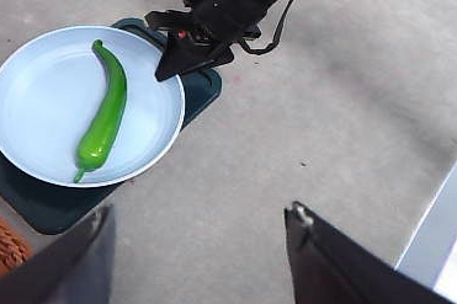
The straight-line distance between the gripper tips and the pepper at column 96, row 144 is 441 mm.
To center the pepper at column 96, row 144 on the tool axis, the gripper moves 106 mm to the left and 158 mm down.
